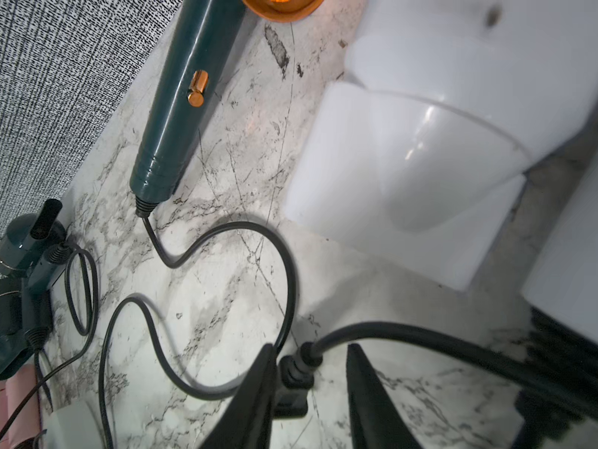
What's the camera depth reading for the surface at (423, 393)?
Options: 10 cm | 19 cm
10 cm

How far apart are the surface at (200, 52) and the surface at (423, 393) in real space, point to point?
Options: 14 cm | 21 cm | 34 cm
21 cm

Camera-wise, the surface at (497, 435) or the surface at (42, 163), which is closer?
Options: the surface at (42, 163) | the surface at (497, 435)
the surface at (497, 435)

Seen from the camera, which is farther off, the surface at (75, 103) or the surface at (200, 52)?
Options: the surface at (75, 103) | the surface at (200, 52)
the surface at (75, 103)

